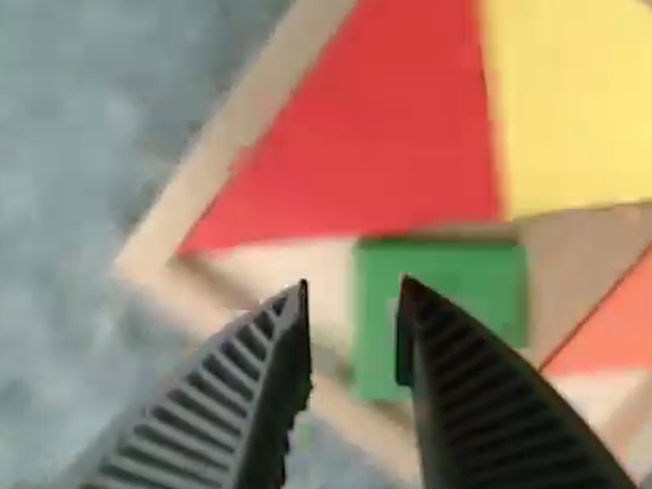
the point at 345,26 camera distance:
14.0 cm
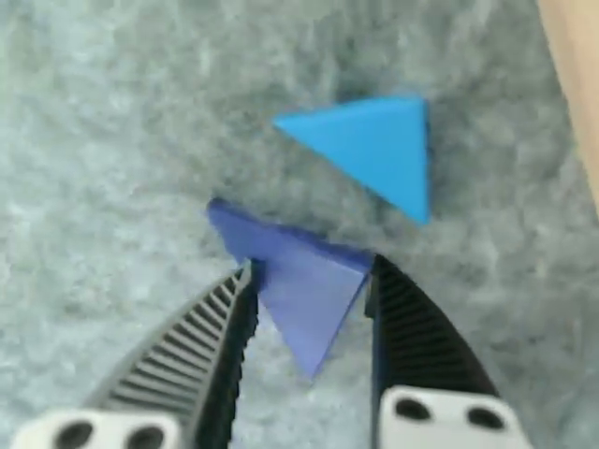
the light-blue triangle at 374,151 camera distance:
9.4 cm
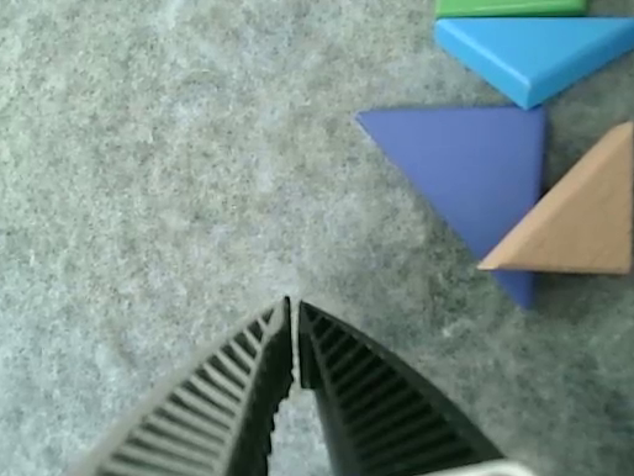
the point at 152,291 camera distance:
15.1 cm
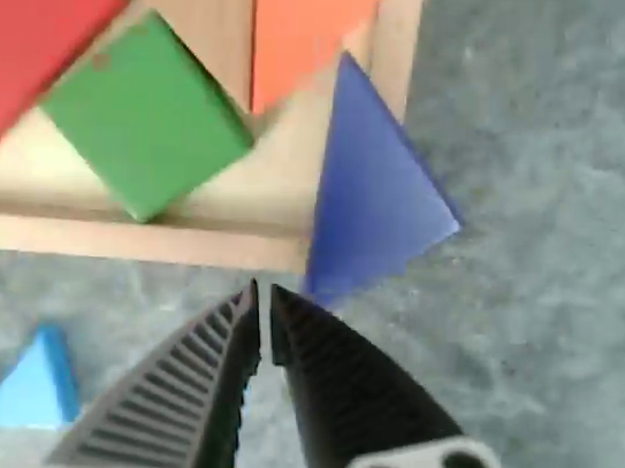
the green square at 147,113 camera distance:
11.2 cm
